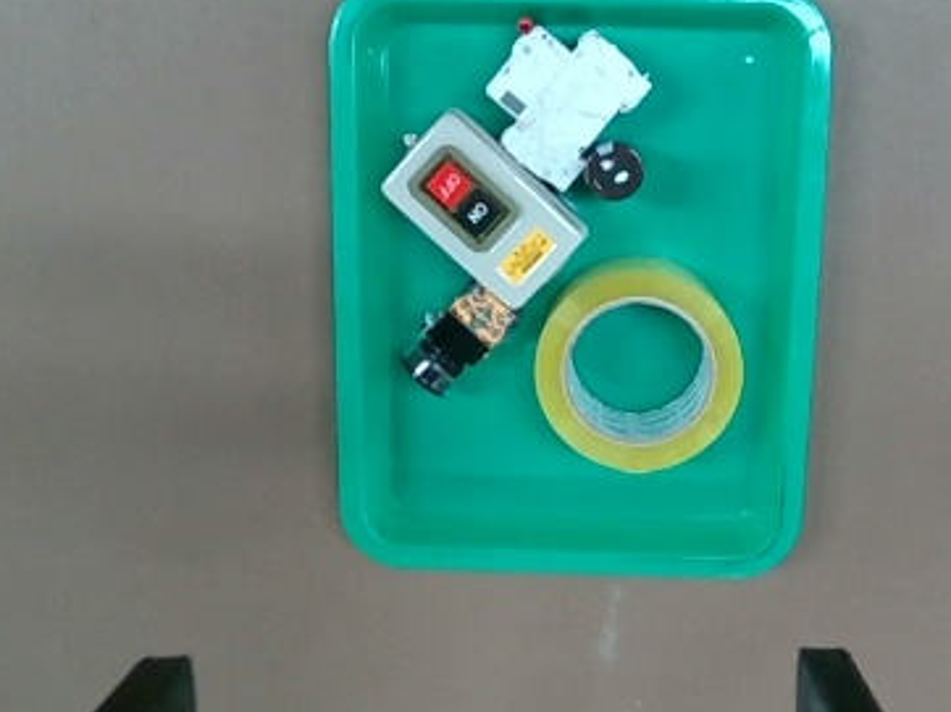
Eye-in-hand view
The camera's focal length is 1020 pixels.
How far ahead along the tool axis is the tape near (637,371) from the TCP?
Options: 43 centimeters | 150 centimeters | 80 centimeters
43 centimeters

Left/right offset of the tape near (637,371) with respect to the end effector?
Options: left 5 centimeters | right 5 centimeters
right 5 centimeters

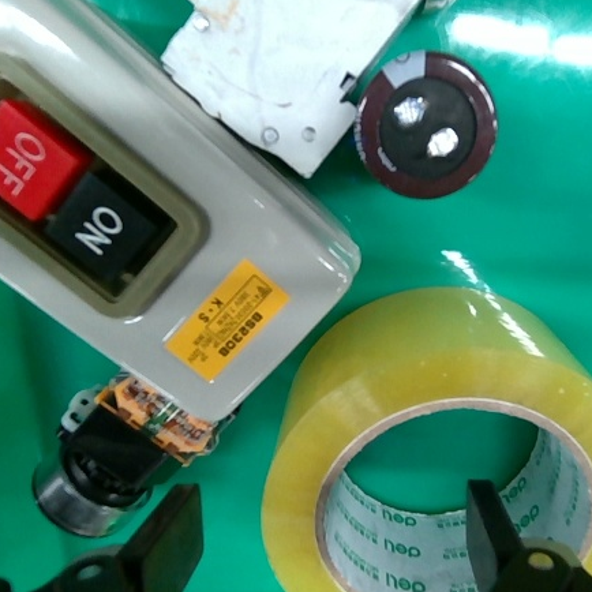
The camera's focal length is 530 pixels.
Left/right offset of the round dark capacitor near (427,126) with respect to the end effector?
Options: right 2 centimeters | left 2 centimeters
right 2 centimeters

